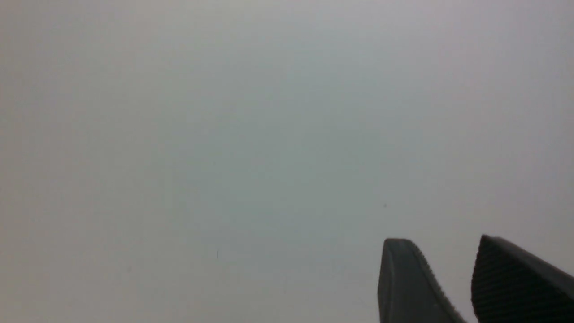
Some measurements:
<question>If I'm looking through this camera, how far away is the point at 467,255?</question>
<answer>The depth of the point at 467,255 is 58.4 cm.</answer>
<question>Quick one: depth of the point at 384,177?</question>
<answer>The range from the camera to the point at 384,177 is 56.8 cm.</answer>
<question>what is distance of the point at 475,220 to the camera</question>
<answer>The distance between the lens and the point at 475,220 is 58.2 cm.</answer>
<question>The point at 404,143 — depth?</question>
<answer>The point at 404,143 has a depth from the camera of 56.8 cm.</answer>
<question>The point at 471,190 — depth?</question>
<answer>In camera coordinates, the point at 471,190 has a depth of 57.9 cm.</answer>
